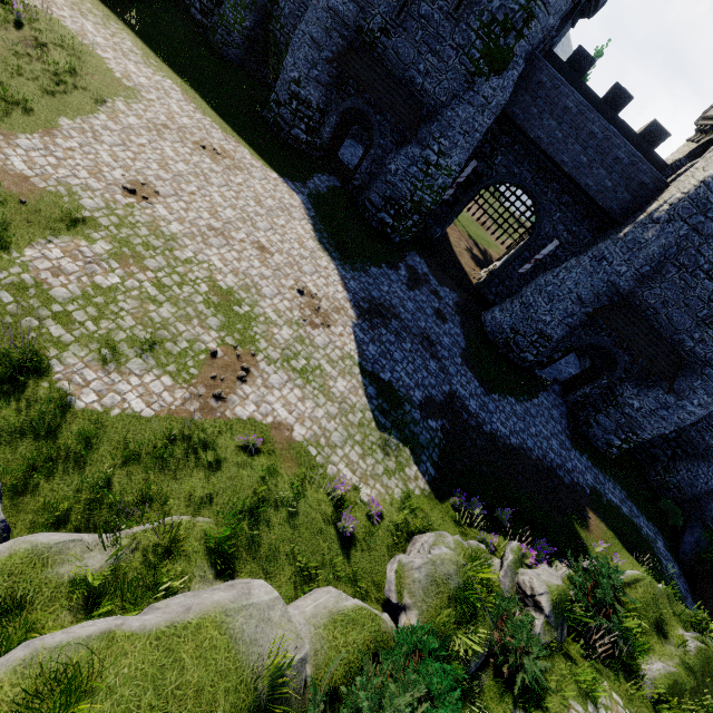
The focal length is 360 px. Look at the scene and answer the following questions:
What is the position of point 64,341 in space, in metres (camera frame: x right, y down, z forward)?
(-7.35, -0.38, 8.96)

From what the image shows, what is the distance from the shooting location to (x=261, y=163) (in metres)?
18.8

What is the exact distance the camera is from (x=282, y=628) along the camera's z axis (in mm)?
5605

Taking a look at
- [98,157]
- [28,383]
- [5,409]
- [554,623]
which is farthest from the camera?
[98,157]

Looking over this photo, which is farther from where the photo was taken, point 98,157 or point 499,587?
point 98,157

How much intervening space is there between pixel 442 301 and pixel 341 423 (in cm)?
1274

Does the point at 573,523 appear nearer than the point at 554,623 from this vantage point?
No

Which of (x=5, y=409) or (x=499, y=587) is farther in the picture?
(x=499, y=587)

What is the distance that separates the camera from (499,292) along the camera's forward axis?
25312 millimetres

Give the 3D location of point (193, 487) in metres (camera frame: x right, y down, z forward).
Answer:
(-3.83, 3.07, 8.36)

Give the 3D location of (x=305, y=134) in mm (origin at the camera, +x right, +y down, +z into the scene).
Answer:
(-3121, -13686, 21953)

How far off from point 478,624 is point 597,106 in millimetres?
26603

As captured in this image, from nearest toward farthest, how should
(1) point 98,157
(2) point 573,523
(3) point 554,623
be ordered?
1. (3) point 554,623
2. (1) point 98,157
3. (2) point 573,523

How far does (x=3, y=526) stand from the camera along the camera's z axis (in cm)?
618

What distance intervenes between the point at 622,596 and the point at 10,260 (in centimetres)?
2042

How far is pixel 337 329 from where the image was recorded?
1470cm

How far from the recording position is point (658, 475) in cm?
2359

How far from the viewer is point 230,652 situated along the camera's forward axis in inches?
195

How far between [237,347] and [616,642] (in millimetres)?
15400

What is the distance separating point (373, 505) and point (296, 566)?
2852 millimetres

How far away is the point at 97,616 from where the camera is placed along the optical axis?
19.1 feet

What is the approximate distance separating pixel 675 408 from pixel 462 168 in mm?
18688

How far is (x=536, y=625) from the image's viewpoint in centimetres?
955
